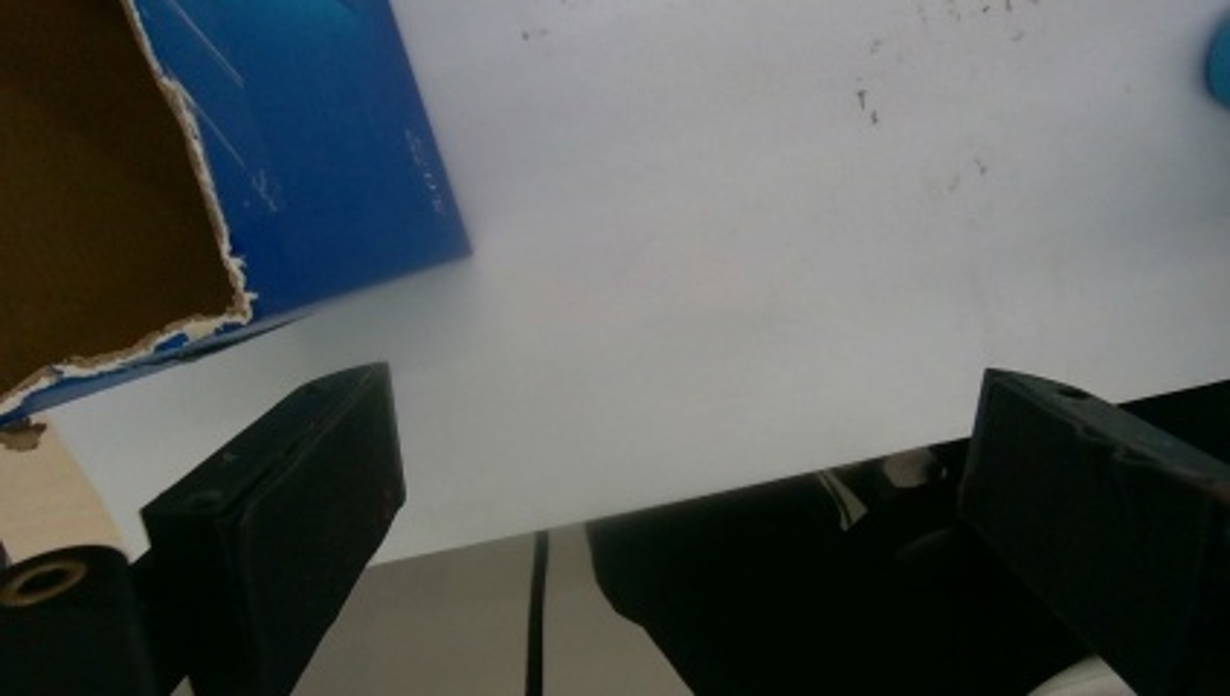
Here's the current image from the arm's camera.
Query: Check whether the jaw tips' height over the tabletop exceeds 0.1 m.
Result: yes
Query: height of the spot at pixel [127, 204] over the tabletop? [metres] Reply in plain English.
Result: It's 0.072 m up.
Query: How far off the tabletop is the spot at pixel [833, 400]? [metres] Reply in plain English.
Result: It's 0.000 m up.
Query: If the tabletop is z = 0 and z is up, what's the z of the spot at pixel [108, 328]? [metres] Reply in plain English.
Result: It's 0.100 m up.
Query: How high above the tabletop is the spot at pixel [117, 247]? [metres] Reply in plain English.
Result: It's 0.083 m up.
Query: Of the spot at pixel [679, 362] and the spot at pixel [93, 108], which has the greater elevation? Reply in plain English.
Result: It's the spot at pixel [93, 108].
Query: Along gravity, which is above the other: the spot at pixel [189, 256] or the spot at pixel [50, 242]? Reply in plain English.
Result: The spot at pixel [50, 242] is higher.
